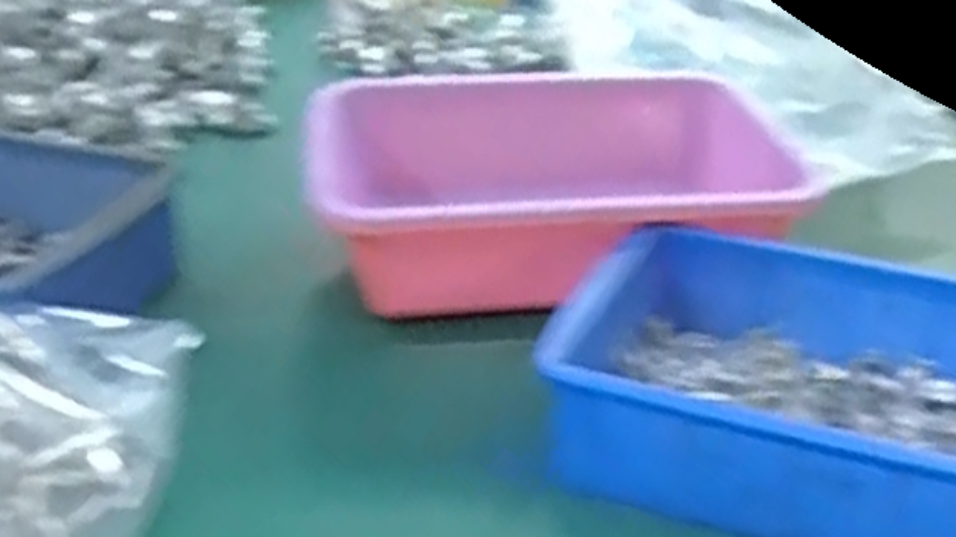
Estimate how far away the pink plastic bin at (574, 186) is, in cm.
74.1
